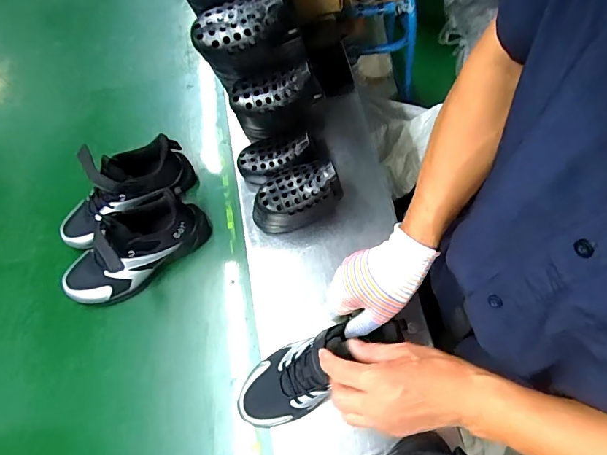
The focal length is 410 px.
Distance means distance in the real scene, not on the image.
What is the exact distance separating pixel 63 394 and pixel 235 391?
0.25 meters

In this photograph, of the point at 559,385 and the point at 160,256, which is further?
the point at 160,256

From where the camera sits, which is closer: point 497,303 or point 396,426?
point 497,303

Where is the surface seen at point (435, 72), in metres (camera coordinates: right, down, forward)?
(0.575, -0.676, 1.732)

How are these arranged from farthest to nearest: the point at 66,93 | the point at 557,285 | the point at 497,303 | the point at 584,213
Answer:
the point at 66,93 → the point at 497,303 → the point at 557,285 → the point at 584,213

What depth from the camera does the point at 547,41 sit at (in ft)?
0.84

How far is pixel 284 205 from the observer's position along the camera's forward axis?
1.834 feet

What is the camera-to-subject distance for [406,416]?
360 mm

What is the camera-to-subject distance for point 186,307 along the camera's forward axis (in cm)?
62.7

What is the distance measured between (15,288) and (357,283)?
0.55 meters

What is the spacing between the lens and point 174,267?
65.6 cm

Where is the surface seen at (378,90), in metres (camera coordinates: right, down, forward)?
(0.262, -0.479, 1.396)

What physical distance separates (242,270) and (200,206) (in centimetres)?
13.9

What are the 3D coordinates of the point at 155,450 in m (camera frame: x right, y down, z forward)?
(-0.197, 0.297, 0.555)

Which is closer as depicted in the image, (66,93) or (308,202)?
(308,202)

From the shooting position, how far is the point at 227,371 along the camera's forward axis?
0.59 metres

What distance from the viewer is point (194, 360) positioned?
59.9cm

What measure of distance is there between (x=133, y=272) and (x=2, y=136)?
1.278 ft

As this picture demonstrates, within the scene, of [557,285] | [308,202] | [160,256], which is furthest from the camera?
[160,256]

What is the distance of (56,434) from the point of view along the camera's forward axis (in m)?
0.58

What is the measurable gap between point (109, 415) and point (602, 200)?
632 millimetres

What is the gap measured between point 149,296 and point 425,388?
45.2 cm

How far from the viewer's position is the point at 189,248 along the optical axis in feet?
2.16
